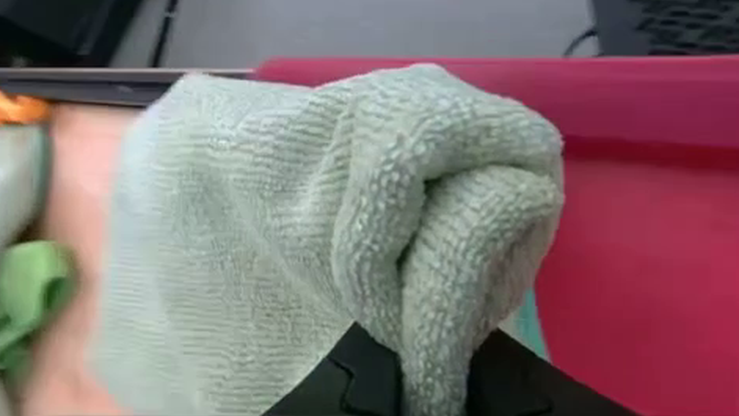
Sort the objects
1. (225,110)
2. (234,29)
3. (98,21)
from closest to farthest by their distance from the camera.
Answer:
(225,110), (234,29), (98,21)

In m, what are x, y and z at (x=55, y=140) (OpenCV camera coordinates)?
(-0.249, -0.053, 0.396)

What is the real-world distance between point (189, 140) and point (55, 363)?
0.298m

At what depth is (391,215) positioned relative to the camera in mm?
77

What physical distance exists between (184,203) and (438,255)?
0.082 meters

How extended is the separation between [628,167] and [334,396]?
154mm

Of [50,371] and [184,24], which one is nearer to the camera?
[50,371]

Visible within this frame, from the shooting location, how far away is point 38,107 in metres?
0.398

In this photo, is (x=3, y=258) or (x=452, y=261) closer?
(x=452, y=261)

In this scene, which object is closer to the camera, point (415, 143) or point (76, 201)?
point (415, 143)

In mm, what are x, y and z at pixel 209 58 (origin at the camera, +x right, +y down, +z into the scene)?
(-526, -488, 1671)

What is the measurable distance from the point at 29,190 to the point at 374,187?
39.3 centimetres

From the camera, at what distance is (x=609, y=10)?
47.2 centimetres

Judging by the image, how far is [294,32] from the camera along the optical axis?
4.893 feet

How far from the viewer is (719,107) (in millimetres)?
132

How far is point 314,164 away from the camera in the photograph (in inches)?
3.87

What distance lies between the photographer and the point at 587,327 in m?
0.175

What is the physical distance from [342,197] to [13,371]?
0.383 meters

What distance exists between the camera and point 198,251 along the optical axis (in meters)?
0.132

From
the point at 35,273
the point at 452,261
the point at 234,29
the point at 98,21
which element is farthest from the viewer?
the point at 98,21

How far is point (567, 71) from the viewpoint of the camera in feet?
0.457

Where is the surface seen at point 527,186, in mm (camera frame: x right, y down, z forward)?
(24, -3, 77)

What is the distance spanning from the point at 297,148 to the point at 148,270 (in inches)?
3.00
